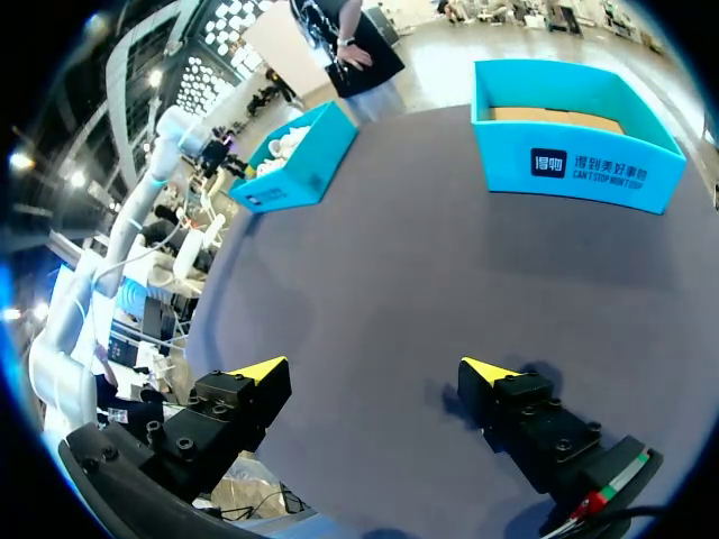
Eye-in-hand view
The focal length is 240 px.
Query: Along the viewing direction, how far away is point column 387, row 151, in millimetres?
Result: Roughly 535 millimetres from the viewpoint.
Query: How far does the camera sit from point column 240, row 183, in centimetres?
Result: 69.6 centimetres, roughly.
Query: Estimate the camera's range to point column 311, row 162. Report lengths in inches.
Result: Estimated at 21.0 inches.
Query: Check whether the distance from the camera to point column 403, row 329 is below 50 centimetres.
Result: Yes.
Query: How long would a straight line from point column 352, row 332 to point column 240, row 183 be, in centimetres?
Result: Around 68.7 centimetres.
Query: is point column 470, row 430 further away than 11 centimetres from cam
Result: Yes.
